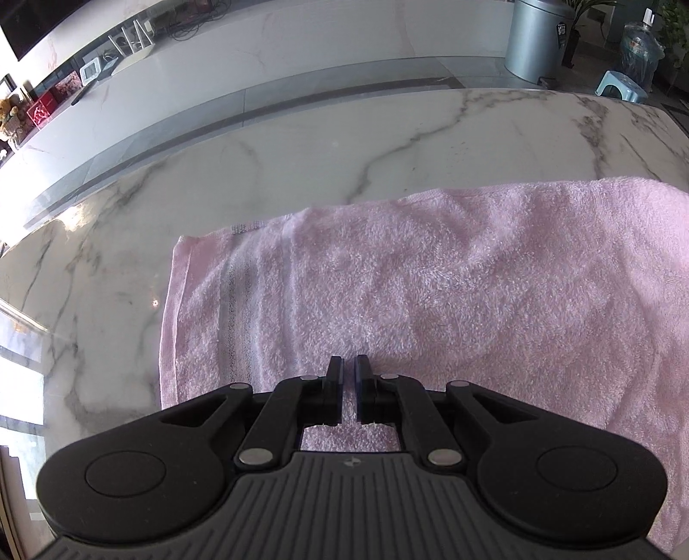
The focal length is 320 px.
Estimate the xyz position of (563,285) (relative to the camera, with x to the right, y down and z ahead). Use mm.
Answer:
(121, -2, 155)

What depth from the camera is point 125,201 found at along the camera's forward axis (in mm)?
229

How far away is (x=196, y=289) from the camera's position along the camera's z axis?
0.596 feet

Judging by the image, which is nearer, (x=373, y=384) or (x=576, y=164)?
(x=373, y=384)

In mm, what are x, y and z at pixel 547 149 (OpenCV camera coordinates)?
(161, -115, 212)

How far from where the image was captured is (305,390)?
0.328 feet

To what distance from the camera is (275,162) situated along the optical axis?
0.730 feet

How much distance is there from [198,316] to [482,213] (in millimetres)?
180

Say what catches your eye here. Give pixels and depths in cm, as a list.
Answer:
- towel (430,292): 16.2 cm

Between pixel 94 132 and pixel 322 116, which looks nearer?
pixel 322 116

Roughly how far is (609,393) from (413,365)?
113 mm

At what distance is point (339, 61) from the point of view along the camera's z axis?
955mm

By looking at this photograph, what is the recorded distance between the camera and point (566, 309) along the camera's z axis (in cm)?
14.8

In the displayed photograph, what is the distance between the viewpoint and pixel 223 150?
0.780ft

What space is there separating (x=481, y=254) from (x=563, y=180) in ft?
0.374

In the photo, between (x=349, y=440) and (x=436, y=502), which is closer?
(x=436, y=502)

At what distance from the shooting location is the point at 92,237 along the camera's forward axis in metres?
0.217

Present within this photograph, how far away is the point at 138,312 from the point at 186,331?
0.045 m
